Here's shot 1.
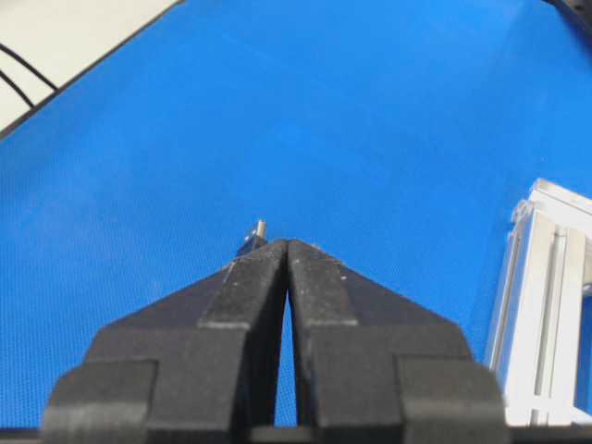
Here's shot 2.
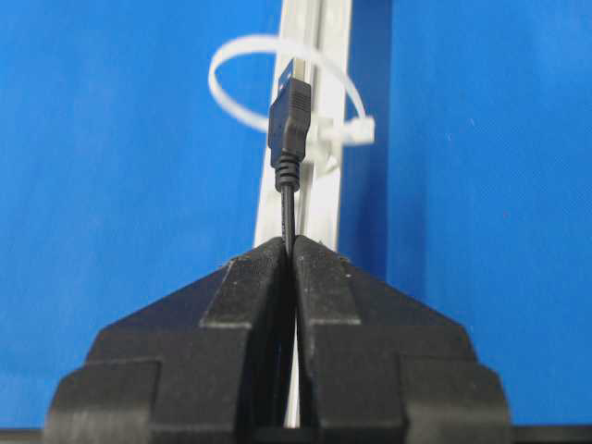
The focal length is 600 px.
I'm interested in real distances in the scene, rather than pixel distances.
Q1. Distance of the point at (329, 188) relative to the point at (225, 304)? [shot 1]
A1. around 8.9 inches

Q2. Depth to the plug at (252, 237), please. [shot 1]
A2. around 11.3 inches

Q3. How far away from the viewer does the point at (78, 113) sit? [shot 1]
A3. around 12.6 inches

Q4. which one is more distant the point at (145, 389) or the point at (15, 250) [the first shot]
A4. the point at (15, 250)

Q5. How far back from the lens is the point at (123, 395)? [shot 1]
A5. around 3.1 inches

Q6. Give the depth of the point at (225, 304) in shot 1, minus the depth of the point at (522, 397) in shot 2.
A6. -4.4 inches

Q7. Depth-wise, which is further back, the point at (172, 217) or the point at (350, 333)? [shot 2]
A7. the point at (172, 217)

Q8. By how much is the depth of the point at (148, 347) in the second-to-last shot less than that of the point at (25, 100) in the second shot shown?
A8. 6.8 inches

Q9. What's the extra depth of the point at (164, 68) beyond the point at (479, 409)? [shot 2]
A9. around 7.5 inches

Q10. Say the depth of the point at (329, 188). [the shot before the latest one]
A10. around 12.8 inches

